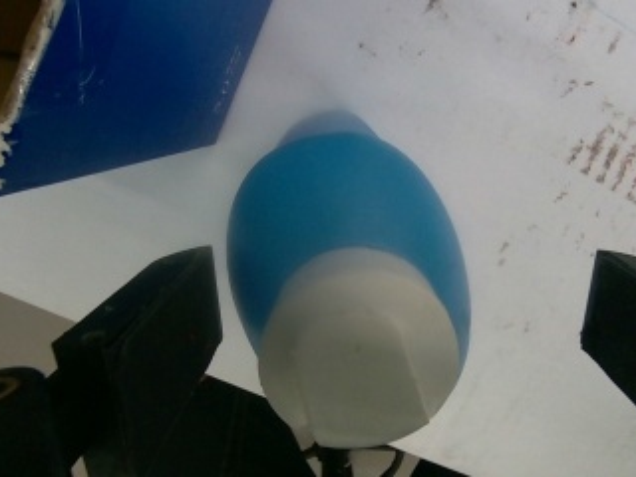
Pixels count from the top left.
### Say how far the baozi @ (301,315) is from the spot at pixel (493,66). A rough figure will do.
I can't spot any baozi.

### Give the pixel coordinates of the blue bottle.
(348,225)

